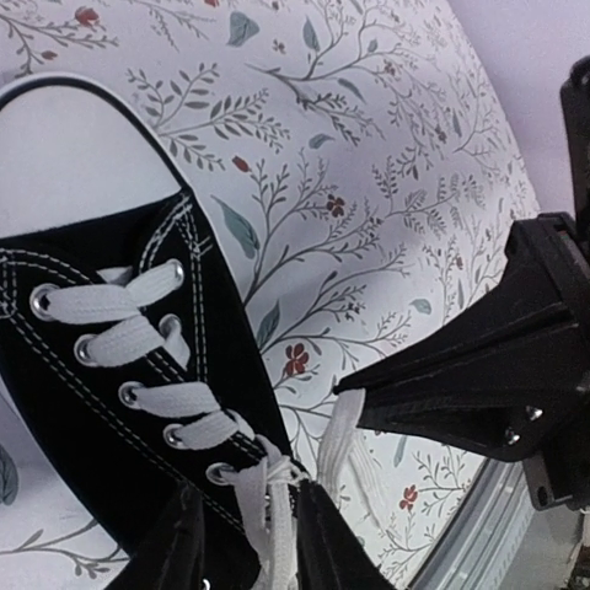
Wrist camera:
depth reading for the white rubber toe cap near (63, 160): 4.1 inches
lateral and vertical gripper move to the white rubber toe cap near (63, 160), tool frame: 2.0 inches to the left, then 2.9 inches up
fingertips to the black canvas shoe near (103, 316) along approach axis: 0.9 inches
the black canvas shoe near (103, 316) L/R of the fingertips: left
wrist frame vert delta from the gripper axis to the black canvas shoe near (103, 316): 1.5 inches up
